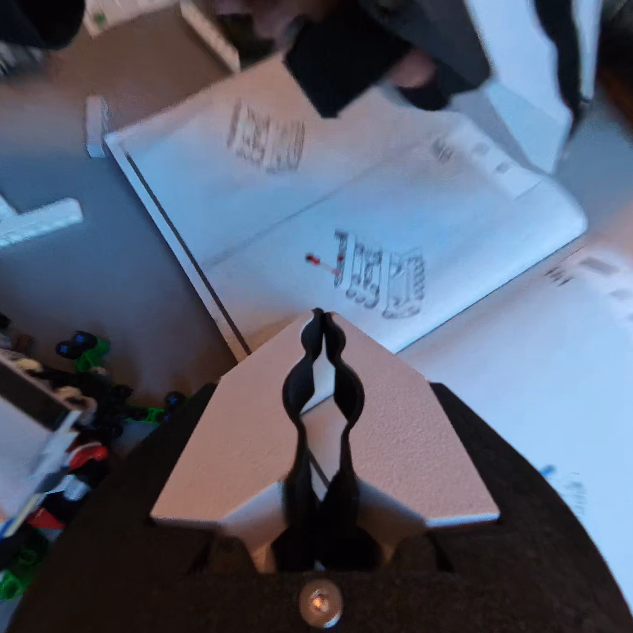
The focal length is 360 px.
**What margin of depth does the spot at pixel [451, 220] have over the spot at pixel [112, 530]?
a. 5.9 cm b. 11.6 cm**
b

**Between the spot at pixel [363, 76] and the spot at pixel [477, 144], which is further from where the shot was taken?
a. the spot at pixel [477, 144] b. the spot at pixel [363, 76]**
a

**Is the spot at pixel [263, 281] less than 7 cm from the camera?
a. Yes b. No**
b

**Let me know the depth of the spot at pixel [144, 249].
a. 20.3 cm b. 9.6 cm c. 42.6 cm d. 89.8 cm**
a

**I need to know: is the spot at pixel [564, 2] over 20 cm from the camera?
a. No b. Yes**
a

